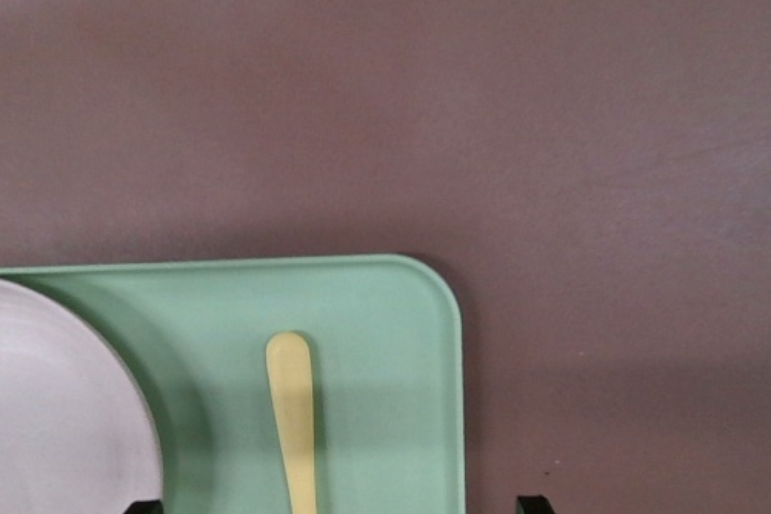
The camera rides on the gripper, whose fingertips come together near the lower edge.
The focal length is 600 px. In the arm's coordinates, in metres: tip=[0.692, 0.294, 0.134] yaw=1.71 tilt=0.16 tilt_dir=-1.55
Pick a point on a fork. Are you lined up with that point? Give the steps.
Fork: pixel (302, 480)
Where the gripper would land: (398, 384)
Error right in the picture ≈ -0.050 m
Error up in the picture ≈ -0.051 m
Picture right, in the arm's axes = (cos(yaw), sin(yaw)) = (cos(1.71), sin(1.71)) = (-0.139, 0.990)
Picture up, in the arm's axes = (-sin(yaw), cos(yaw)) = (-0.990, -0.139)
Move = error right × picture right + error up × picture up = -0.050 × (-0.139, 0.990) + (-0.051) × (-0.990, -0.139) = (0.057, -0.042) m
New position = tip + move = (0.692, 0.294) + (0.057, -0.042) = (0.749, 0.252) m
Distance to move = √(0.057² + (-0.042)²) = 0.071 m
Lined up (within 0.02 m)? 0.071 ≥ 0.02, so no
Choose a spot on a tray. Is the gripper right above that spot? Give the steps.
Tray: pixel (393, 382)
Where the gripper would land: (398, 384)
Error right in the picture ≈ -0.002 m
Error up in the picture ≈ 0.001 m
Picture right, in the arm's axes = (cos(yaw), sin(yaw)) = (cos(1.71), sin(1.71)) = (-0.139, 0.990)
Picture up, in the arm's axes = (-sin(yaw), cos(yaw)) = (-0.990, -0.139)
Move = error right × picture right + error up × picture up = -0.002 × (-0.139, 0.990) + 0.001 × (-0.990, -0.139) = (-0.001, -0.002) m
New position = tip + move = (0.692, 0.294) + (-0.001, -0.002) = (0.691, 0.292) m
Distance to move = √((-0.001)² + (-0.002)²) = 0.002 m
Lined up (within 0.02 m)? 0.002 < 0.02, so yes
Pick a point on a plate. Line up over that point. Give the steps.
Plate: pixel (25, 428)
Where the gripper would land: (398, 384)
Error right in the picture ≈ -0.203 m
Error up in the picture ≈ -0.028 m
Picture right, in the arm's axes = (cos(yaw), sin(yaw)) = (cos(1.71), sin(1.71)) = (-0.139, 0.990)
Picture up, in the arm's axes = (-sin(yaw), cos(yaw)) = (-0.990, -0.139)
Move = error right × picture right + error up × picture up = -0.203 × (-0.139, 0.990) + (-0.028) × (-0.990, -0.139) = (0.056, -0.197) m
New position = tip + move = (0.692, 0.294) + (0.056, -0.197) = (0.748, 0.097) m
Distance to move = √(0.056² + (-0.197)²) = 0.205 m
Already lined up (within 0.02 m)? 0.205 ≥ 0.02, so no
